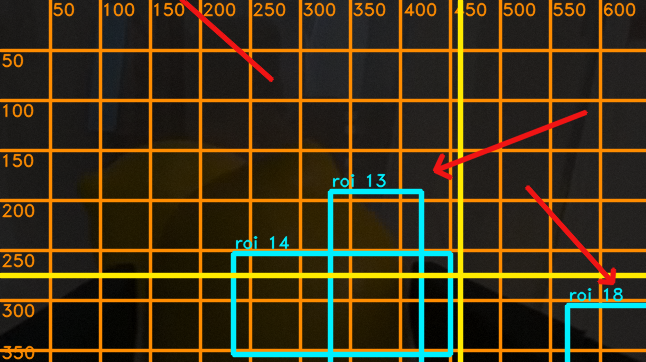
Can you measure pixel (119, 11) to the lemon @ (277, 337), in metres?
0.133 m.

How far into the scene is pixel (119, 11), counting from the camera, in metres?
0.180 m.

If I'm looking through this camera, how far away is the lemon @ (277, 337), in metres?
0.089 m.

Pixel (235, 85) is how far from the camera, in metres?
0.190 m.

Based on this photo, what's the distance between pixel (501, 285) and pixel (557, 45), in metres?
0.082 m.

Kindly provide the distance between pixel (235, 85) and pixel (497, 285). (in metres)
0.114 m.

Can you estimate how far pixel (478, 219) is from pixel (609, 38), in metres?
0.070 m.

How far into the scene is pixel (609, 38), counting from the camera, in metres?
0.203 m.

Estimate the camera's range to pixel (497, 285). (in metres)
0.215 m.

